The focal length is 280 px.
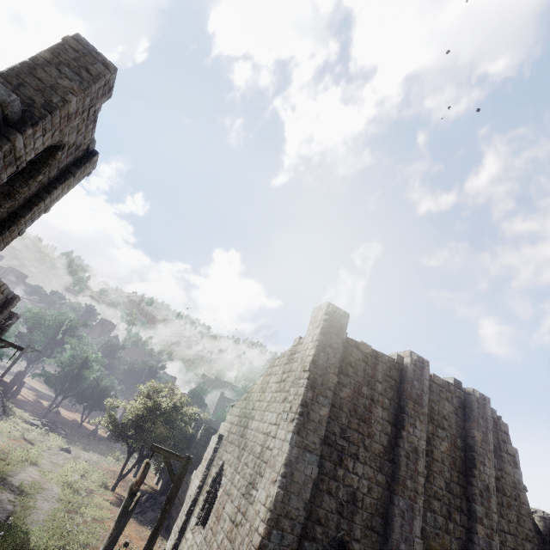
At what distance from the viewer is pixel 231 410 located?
18.6 m

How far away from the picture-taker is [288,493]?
923cm

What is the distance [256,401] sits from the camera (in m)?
15.6

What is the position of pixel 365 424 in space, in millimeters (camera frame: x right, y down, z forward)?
(3851, 6333, 11680)

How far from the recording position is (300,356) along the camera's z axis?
12578 millimetres

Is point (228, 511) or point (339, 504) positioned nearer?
point (339, 504)

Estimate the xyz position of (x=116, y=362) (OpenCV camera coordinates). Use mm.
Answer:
(-32738, 18010, 56781)

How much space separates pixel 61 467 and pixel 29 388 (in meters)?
38.7

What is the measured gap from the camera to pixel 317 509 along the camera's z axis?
9766 mm

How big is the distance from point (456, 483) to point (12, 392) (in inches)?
1979

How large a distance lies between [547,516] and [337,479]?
39.9ft

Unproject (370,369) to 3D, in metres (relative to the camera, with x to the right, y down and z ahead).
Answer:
(4.46, 4.42, 12.80)

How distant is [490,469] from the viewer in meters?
12.9

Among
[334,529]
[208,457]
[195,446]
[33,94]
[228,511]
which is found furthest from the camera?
[195,446]

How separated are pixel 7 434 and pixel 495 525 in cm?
3274

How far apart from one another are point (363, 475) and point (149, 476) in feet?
93.5

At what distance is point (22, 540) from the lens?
10.0 m

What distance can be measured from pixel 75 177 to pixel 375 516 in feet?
59.9

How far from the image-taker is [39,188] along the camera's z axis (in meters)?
10.6

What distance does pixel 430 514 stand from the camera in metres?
11.3

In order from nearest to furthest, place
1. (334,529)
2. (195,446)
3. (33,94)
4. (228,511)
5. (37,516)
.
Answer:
(33,94)
(334,529)
(228,511)
(37,516)
(195,446)

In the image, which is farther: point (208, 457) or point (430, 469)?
point (208, 457)

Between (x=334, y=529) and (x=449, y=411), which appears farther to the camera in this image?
(x=449, y=411)
